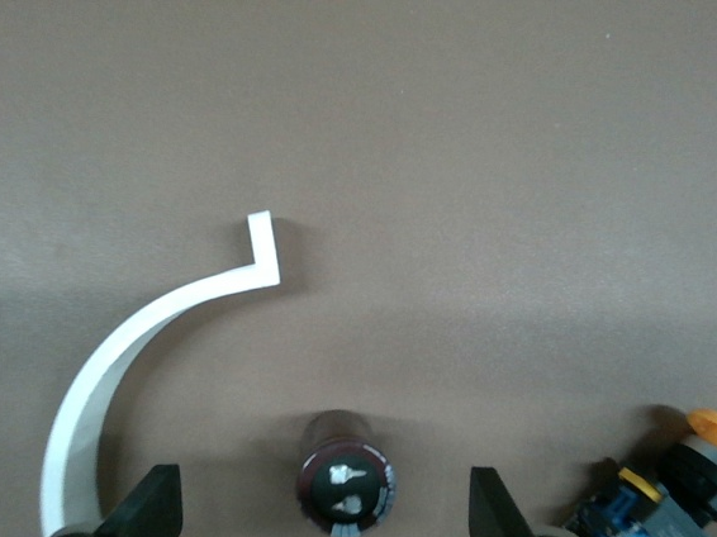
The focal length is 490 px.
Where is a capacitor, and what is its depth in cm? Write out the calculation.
Location: (346, 489)
Edges: (298, 498), (381, 452)
Span in the image = sqrt((381 - 298)^2 + (498 - 452)^2) = 95 px
Actual span: about 2.8 cm
Distance = focal length * actual span / span in the image = 490 * 2.8 / 95 = 14.4 cm
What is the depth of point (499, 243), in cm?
19.6
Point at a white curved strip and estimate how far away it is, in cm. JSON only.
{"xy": [113, 367], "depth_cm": 16.2}
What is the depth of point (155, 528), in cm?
13.2
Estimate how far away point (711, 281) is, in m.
0.20
